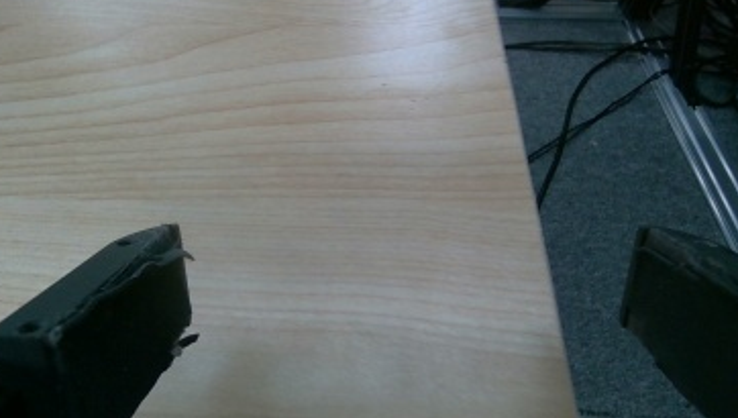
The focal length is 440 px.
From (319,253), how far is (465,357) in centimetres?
4.6

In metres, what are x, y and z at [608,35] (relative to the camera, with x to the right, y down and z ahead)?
(0.622, -0.451, 1.150)

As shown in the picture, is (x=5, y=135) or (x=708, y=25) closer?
(x=5, y=135)

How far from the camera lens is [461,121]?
0.148m

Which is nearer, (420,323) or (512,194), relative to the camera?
(420,323)

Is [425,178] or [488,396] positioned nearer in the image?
[488,396]

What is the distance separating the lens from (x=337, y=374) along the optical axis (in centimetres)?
10.4

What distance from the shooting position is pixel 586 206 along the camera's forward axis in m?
0.873

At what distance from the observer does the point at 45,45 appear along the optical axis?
172 millimetres

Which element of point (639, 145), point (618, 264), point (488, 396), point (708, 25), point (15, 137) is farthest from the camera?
point (708, 25)

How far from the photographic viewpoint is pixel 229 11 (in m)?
0.184

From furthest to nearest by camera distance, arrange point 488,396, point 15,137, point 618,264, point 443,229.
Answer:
1. point 618,264
2. point 15,137
3. point 443,229
4. point 488,396

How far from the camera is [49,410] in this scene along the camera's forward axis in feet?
0.181

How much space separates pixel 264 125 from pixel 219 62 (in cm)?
3.9

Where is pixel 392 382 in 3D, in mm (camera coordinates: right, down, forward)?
(5, 40, 103)

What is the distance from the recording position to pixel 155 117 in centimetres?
15.0

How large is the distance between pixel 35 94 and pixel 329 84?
10.5cm

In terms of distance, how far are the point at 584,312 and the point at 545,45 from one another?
0.709 m

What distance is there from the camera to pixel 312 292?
11.5 cm

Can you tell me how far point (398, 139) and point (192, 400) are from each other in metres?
0.094

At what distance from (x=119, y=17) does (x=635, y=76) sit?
1.184 meters

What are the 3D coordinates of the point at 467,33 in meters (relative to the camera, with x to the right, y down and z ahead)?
(0.039, -0.069, 0.174)

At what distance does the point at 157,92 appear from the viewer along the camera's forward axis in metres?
0.157
